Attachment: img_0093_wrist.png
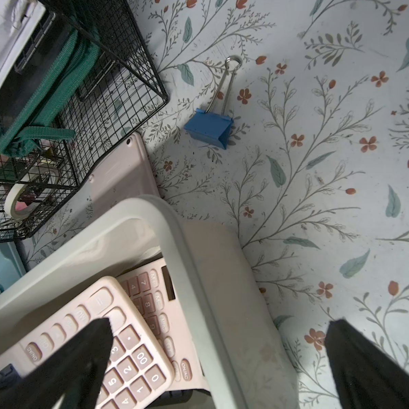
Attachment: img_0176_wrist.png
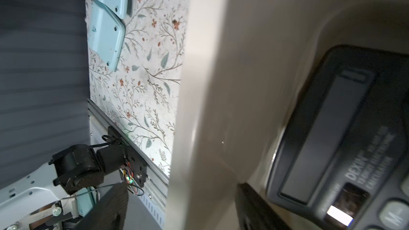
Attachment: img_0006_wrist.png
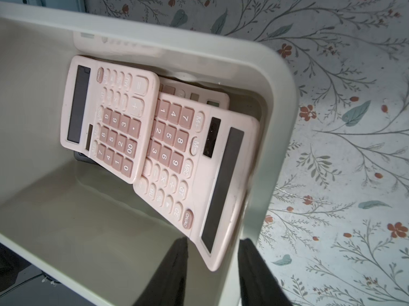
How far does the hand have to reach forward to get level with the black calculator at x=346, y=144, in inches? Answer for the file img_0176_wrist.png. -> 0.7 inches
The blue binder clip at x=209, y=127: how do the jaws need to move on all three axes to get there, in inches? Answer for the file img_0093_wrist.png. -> left: 0.6 inches; up: 1.6 inches; forward: 8.1 inches
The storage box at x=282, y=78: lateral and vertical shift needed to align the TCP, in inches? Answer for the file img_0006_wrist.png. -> right: 1.4 inches; up: 2.9 inches
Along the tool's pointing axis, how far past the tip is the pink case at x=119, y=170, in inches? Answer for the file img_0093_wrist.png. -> 9.9 inches
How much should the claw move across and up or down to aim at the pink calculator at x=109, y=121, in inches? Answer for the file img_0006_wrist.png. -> left: 5.0 inches; up: 0.6 inches
